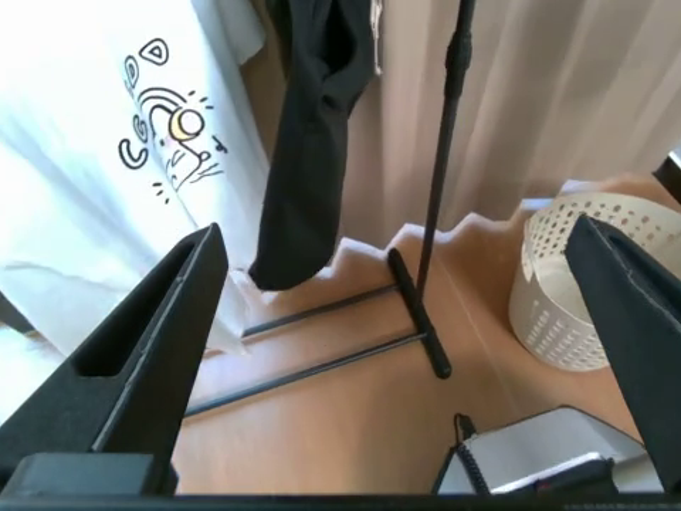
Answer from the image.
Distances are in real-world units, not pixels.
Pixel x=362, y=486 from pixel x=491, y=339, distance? About 52.7 centimeters, straight-line.
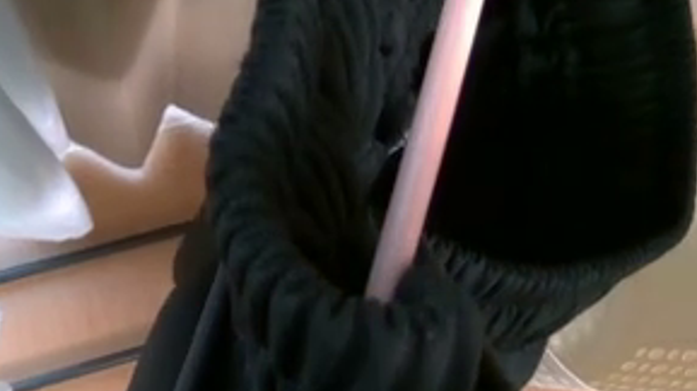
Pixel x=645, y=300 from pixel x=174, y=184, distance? About 75.5 centimeters, straight-line.
